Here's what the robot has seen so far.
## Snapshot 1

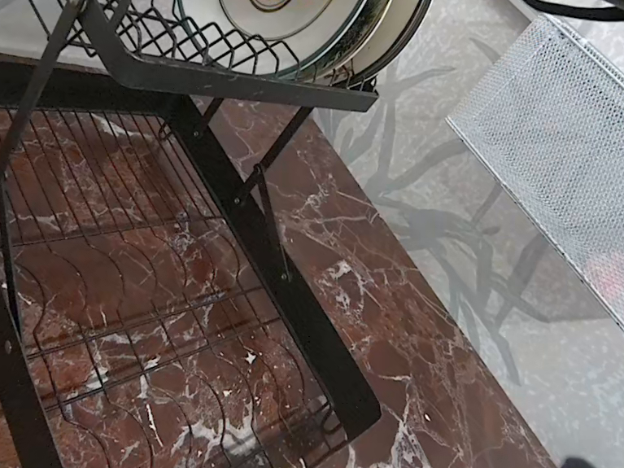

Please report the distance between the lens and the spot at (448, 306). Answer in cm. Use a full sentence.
In camera coordinates, the spot at (448, 306) has a depth of 91.9 centimetres.
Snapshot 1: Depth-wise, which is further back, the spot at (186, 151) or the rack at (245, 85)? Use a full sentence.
Out of the spot at (186, 151) and the rack at (245, 85), the one further from the camera is the spot at (186, 151).
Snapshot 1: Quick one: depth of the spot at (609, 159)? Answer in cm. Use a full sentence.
The distance from the camera to the spot at (609, 159) is 73.4 centimetres.
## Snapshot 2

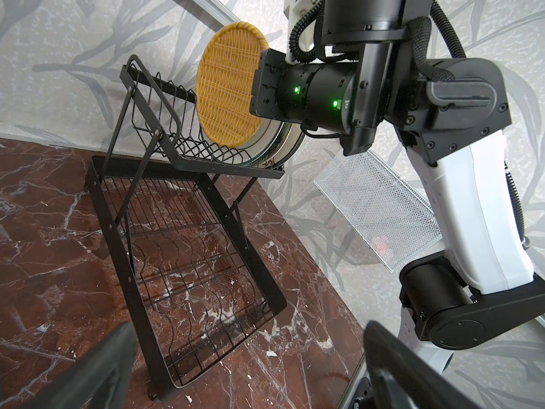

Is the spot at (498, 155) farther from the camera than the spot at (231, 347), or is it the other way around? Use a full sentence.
Looking at the spot at (498, 155) and the spot at (231, 347), the one further back is the spot at (231, 347).
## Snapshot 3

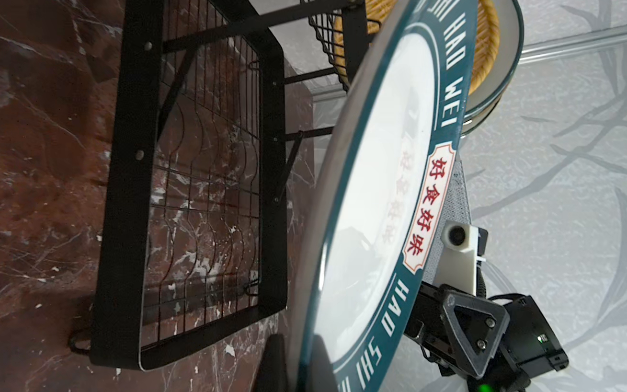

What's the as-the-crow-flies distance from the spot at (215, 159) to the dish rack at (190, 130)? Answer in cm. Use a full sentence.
The straight-line distance between the spot at (215, 159) and the dish rack at (190, 130) is 6.1 centimetres.
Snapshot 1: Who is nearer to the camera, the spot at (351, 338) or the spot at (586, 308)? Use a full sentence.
Between the spot at (351, 338) and the spot at (586, 308), the lens is nearest to the spot at (351, 338).
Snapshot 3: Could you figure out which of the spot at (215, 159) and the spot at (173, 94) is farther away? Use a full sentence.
For the spot at (215, 159) versus the spot at (173, 94), the deeper object is the spot at (215, 159).
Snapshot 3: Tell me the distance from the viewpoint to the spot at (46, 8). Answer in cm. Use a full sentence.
Measured from the camera, the spot at (46, 8) is 24.8 centimetres away.
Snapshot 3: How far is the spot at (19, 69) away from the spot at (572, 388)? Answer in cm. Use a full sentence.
The spot at (19, 69) and the spot at (572, 388) sit about 101.6 centimetres from each other.
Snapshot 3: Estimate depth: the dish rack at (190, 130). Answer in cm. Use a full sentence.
The depth of the dish rack at (190, 130) is 41.4 centimetres.
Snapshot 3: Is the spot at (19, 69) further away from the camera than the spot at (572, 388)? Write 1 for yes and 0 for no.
0
